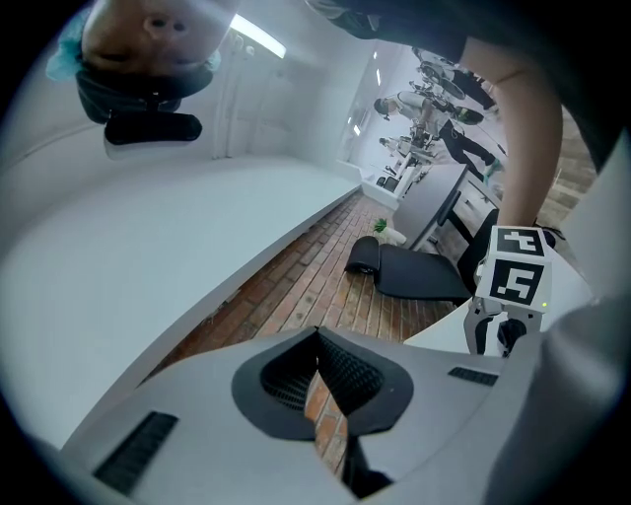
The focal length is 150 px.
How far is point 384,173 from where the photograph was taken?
4.044 metres

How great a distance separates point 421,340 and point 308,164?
2.784 metres

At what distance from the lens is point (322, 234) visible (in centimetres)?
98.3

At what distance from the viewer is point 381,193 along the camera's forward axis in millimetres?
2410

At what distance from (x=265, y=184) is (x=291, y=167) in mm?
998

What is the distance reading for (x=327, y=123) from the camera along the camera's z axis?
2248 millimetres

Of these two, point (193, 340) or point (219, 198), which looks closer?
point (193, 340)

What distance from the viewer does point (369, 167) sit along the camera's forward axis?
406.5 centimetres

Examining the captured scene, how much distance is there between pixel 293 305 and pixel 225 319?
24.1 cm

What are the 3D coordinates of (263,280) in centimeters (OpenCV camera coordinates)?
(-20.7, 11.2, 57.0)

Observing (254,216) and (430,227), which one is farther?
(430,227)

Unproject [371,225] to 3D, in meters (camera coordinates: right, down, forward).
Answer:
(0.552, -0.272, 1.411)

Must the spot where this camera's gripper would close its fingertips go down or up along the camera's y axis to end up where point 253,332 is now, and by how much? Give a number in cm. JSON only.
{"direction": "down", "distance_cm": 19.8}

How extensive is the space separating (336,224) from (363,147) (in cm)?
417.8

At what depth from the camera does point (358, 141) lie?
375.6cm

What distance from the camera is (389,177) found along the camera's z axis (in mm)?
3444

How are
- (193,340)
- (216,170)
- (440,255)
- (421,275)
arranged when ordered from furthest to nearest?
(216,170)
(440,255)
(421,275)
(193,340)

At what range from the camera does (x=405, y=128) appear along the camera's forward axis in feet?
10.486

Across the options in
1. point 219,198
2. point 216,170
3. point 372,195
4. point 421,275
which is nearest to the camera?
point 421,275

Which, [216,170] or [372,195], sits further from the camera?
[372,195]

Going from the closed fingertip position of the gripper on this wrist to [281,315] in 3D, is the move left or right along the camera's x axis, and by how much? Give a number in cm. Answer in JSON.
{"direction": "left", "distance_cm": 12.7}

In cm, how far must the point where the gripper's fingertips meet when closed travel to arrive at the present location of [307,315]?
45.0

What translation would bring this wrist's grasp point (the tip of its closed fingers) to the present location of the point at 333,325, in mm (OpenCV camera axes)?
(60, 220, 408)

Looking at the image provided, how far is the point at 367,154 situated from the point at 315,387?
5.155m

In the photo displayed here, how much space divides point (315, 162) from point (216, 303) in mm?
3002

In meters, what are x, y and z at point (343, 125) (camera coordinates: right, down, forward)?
(0.510, -2.317, 2.201)

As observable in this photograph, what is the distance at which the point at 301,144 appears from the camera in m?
2.544
